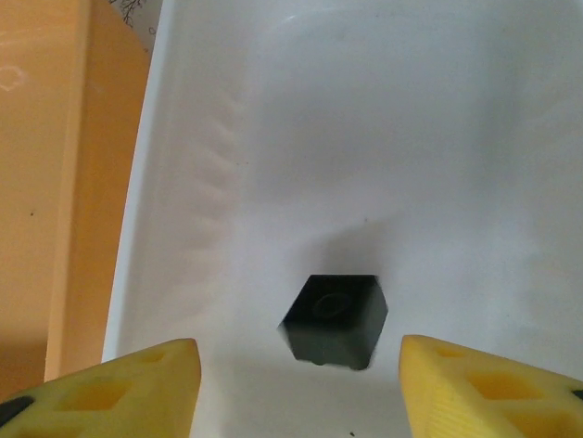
What distance is there between the surface at x=462, y=13 and the surface at x=43, y=209?
(A) 25 cm
(B) 35 cm
A
Give me the direct distance from the surface at x=539, y=354 to the surface at x=522, y=169.
(A) 3 cm
(B) 8 cm
(C) 5 cm
B
The surface at x=305, y=104 is how far from the camera?
(A) 9 cm
(B) 4 cm
(C) 2 cm
(D) 18 cm
D
Work out how far the surface at x=43, y=209 is from the camera's viewpoint.
(A) 35 cm
(B) 21 cm
(C) 12 cm
B
what is distance of the surface at x=462, y=13 to the camera
(A) 17 cm
(B) 9 cm
(C) 24 cm
(D) 12 cm
A
distance camera the surface at x=539, y=354
(A) 14 cm
(B) 7 cm
A
What's the as-the-crow-flies distance from the surface at x=236, y=421 to the surface at x=305, y=104?
(A) 5 cm
(B) 16 cm
(C) 9 cm
(D) 3 cm
B
